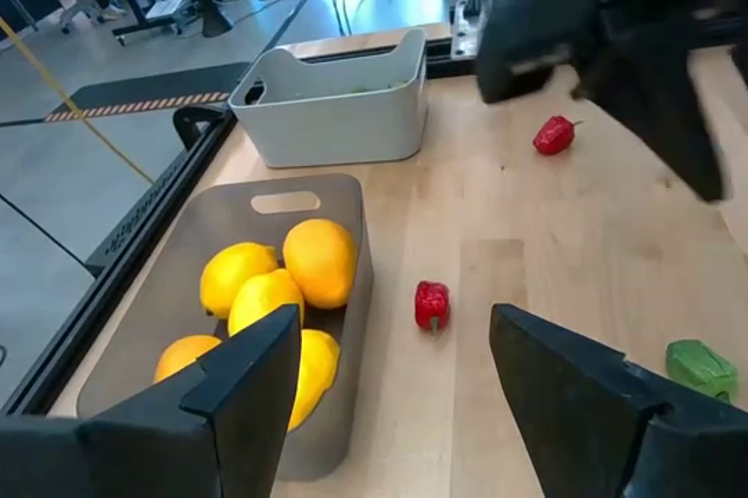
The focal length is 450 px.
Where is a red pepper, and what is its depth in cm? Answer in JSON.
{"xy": [432, 295], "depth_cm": 30.4}
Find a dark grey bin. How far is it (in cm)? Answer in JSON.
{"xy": [220, 222], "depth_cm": 36.3}
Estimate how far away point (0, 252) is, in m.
2.022
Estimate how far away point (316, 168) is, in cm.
48.6
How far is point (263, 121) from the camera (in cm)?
44.7
